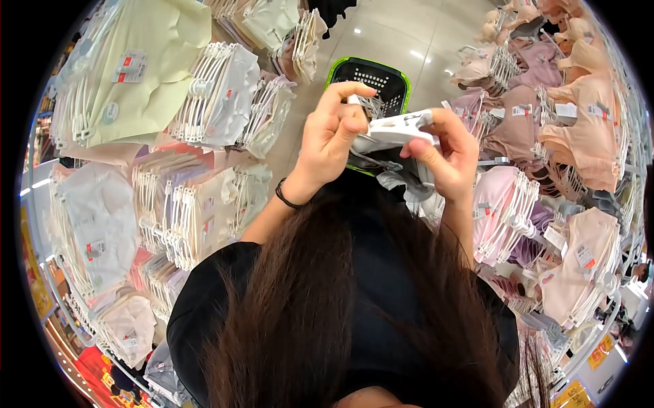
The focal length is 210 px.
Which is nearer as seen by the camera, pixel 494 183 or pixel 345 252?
pixel 345 252

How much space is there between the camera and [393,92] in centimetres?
91.2

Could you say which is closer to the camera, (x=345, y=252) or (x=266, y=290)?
(x=266, y=290)

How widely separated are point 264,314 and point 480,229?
618mm

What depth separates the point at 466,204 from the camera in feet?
0.711

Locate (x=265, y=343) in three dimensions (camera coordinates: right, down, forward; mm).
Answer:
(-48, 83, 106)

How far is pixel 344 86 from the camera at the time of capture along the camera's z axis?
0.165m

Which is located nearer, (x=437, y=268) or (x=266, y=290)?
(x=266, y=290)

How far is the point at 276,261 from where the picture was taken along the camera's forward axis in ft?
0.514

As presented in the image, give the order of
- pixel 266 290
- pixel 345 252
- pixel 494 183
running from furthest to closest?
pixel 494 183 > pixel 345 252 > pixel 266 290

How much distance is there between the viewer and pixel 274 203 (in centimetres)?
26.5

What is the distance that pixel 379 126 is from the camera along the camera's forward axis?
18.1cm

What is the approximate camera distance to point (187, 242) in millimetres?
467

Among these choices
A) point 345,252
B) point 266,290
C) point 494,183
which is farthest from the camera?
point 494,183

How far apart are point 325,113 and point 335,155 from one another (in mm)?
41

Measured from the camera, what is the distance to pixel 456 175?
0.574 ft

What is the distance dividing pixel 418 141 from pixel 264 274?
16.6cm

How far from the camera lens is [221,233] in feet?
2.160

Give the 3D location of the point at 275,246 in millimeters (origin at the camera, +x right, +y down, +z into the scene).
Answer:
(-56, 30, 167)

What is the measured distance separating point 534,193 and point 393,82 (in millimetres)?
781

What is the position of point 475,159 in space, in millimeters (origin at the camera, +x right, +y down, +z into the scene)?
(131, -51, 171)

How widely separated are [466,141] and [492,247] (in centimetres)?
48.6

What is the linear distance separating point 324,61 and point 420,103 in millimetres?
721
